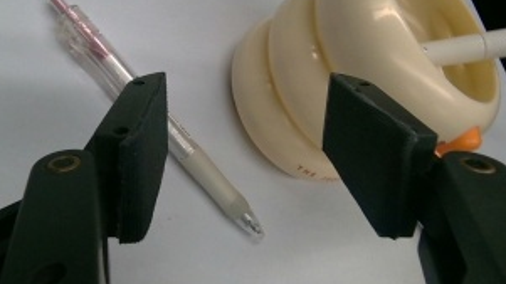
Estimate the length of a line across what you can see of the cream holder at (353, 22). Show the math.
Physical size ≈ 12.8 cm
Opposite edges: (234, 96), (475, 17)
Size in the image = sqrt((475 - 234)^2 + (96 - 17)^2) = 254 px
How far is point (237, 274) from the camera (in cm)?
16.4
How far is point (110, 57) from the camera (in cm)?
16.2
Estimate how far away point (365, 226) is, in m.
0.22
